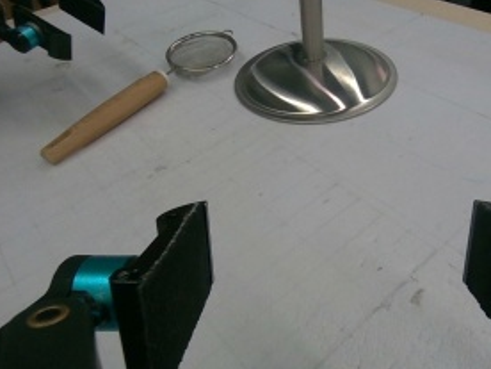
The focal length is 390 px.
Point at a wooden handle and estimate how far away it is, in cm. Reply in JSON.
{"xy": [144, 90], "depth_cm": 33.8}
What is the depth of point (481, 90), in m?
0.32
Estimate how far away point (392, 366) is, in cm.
17.7
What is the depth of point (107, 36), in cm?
46.6
